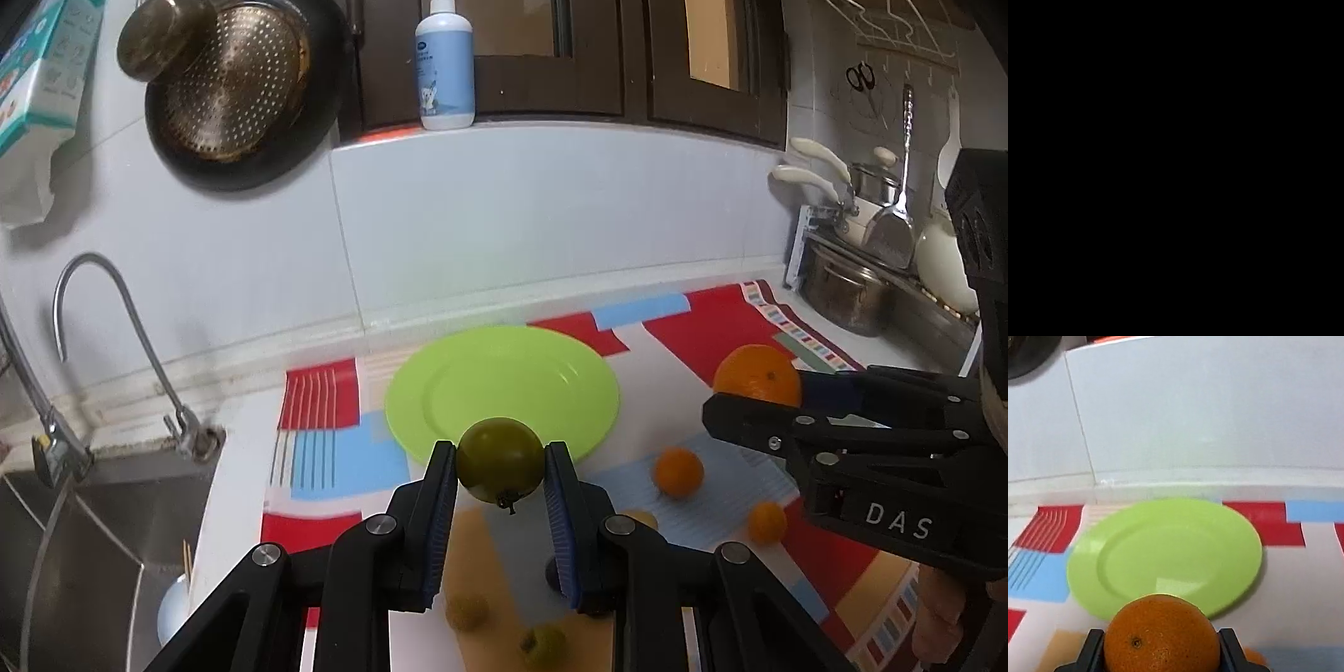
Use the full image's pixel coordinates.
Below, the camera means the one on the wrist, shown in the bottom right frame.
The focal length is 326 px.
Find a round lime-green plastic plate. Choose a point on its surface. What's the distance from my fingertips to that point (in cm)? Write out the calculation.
Where the fingertips would meet: pixel (1163, 639), depth ~ 12.9 cm
Round lime-green plastic plate: pixel (1164, 556), depth ~ 38.0 cm
Forward = object depth - fingertip depth = 38.0 - 12.9 = 25.1 cm
Right of the fingertips ~ 0.3 cm
Down from the fingertips ~ -2.8 cm
Distance = sqrt(forward**2 + right**2 + down**2) = sqrt(25.1**2 + 0.3**2 + (-2.8)**2) = 25.3 cm
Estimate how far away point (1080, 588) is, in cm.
34.0
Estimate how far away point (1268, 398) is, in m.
0.354
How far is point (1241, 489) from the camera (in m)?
0.423
